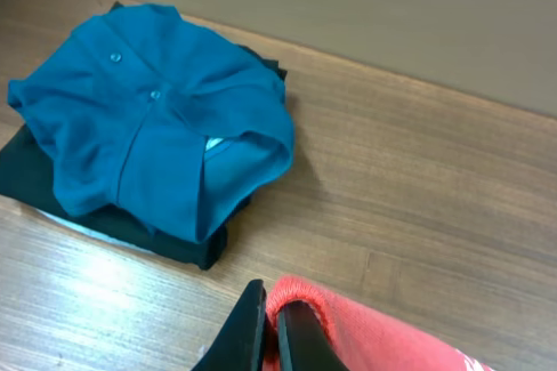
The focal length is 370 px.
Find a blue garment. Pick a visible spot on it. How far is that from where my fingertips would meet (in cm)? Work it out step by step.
Where the fingertips would meet: pixel (272, 298), depth ≈ 9.5 cm
Blue garment: pixel (146, 86), depth ≈ 38.1 cm
Ahead = object depth - fingertip depth = 38.1 - 9.5 = 28.6 cm
Right of the fingertips ≈ -13.2 cm
Down from the fingertips ≈ -11.8 cm
Distance = sqrt(ahead^2 + right^2 + down^2) = sqrt(28.6^2 + (-13.2)^2 + (-11.8)^2) = 33.6 cm
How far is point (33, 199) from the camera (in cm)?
36.0
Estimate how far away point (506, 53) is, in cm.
47.2
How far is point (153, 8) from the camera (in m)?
0.411
